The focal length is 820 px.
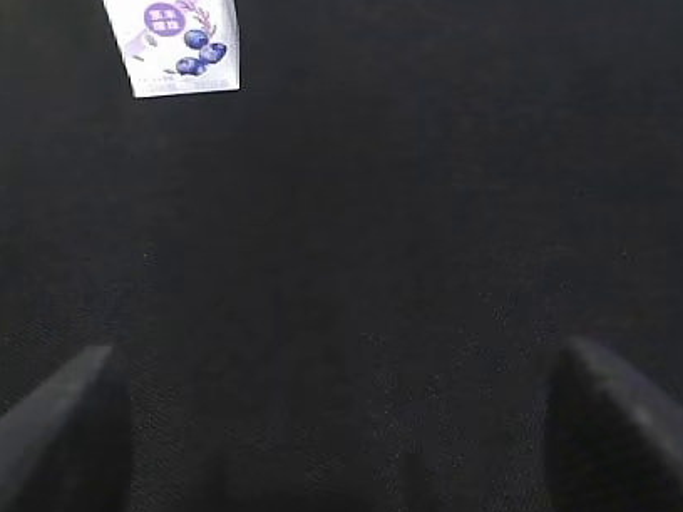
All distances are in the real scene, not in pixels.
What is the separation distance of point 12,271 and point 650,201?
24.8cm

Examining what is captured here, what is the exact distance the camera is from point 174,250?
0.32m

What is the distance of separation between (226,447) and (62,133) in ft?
0.56

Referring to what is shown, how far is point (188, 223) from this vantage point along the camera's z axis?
12.90 inches

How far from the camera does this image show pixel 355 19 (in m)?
0.39

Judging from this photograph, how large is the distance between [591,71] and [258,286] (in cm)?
17.8

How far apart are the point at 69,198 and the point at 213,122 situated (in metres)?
0.07

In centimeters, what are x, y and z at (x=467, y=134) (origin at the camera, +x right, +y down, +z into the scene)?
(5.3, -5.1, 34.4)

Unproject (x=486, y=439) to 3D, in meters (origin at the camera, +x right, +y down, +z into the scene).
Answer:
(0.047, 0.059, 0.267)

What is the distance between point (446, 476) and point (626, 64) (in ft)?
0.68

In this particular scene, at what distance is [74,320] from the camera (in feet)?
1.00

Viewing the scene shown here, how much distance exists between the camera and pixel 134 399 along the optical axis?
0.928 ft

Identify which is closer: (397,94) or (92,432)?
(92,432)

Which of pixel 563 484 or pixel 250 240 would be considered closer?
pixel 563 484

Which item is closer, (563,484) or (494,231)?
(563,484)

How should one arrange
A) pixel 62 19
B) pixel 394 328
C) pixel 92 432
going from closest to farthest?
pixel 92 432
pixel 394 328
pixel 62 19

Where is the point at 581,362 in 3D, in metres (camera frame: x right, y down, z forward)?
(0.030, 0.013, 0.105)

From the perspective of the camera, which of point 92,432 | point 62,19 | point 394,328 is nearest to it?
point 92,432

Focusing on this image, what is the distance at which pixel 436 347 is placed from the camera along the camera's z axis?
11.30 inches

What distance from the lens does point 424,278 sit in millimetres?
304

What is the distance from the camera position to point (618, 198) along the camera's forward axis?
1.046ft

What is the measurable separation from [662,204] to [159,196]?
199 millimetres

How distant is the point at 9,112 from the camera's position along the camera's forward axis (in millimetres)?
373
